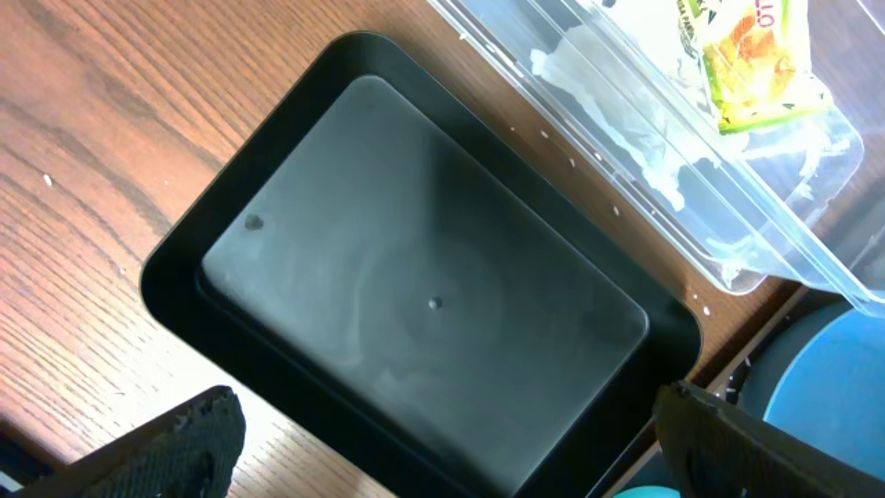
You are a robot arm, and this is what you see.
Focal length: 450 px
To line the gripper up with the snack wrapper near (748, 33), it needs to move 0.160 m to the right.
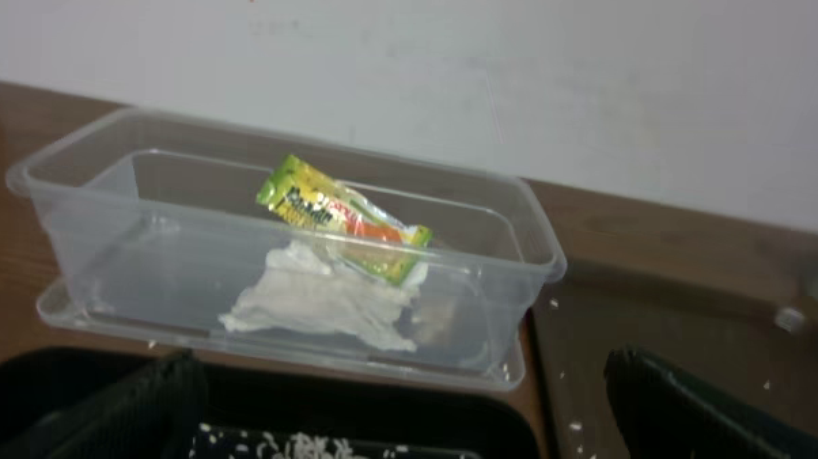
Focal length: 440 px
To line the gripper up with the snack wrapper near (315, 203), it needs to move 0.068 m to the left.
